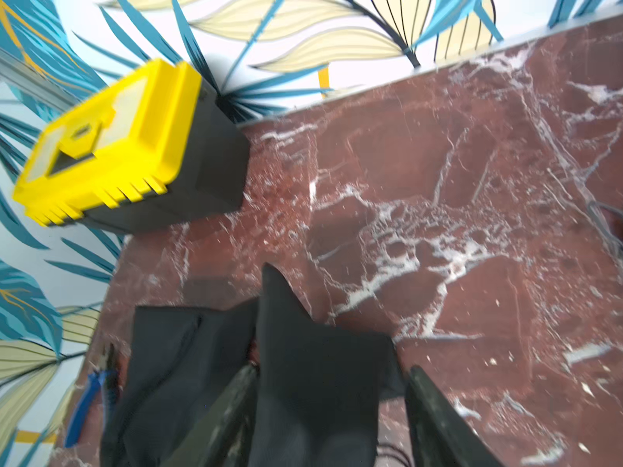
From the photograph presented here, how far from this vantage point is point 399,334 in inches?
11.07

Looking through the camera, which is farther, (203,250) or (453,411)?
(203,250)

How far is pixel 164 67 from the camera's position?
1.179ft

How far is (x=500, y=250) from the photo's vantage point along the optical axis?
0.851 feet

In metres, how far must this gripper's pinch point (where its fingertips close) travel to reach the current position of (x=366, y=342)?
0.195

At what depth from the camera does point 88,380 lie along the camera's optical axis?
483 millimetres

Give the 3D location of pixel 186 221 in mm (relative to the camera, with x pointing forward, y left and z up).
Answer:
(518, 236, 21)

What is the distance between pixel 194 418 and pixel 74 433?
1.169ft

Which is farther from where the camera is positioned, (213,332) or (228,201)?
(228,201)

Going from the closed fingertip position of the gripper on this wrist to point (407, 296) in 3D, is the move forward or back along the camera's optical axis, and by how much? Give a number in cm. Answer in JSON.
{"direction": "forward", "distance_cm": 19.3}

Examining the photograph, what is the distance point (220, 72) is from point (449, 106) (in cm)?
38.2

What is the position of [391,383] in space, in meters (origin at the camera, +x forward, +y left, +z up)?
(0.261, -0.081, -0.141)

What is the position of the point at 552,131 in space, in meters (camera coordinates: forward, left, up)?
(0.268, -0.265, 0.104)

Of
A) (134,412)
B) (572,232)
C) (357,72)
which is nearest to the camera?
(572,232)

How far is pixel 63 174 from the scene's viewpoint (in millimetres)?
389

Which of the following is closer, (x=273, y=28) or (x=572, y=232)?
(x=572, y=232)

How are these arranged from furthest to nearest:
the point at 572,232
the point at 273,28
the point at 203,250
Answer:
the point at 203,250 → the point at 273,28 → the point at 572,232

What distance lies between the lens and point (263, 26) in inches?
15.23

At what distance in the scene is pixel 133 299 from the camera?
523 millimetres

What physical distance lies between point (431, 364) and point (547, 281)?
0.435 feet

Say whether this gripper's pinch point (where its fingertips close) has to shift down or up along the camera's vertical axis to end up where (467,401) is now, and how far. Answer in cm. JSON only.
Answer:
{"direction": "down", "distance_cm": 9.6}

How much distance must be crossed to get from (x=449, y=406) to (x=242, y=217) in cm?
42.0

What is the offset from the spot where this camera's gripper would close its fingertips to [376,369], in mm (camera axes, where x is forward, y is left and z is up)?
(160, -57, -75)

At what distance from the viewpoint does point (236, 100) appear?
0.520 m

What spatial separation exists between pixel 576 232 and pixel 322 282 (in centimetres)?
26.9

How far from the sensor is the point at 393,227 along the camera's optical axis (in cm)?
32.2

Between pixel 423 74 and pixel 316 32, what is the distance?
0.168 m
